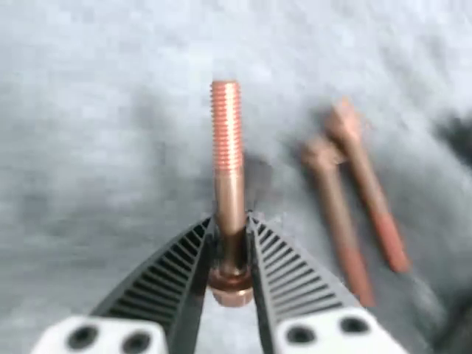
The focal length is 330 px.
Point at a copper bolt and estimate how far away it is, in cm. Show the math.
Pixel: (227, 141)
Endpoints: (218, 81), (232, 306)
Span in pixels = √((232 - 218)² + (306 - 81)²) = 225 px
True span ≈ 7.9 cm
Distance = focal length · true span / span in pixels = 330 · 7.9 / 225 = 11.6 cm
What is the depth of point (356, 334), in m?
0.07
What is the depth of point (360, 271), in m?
0.14
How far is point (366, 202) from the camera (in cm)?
14.0
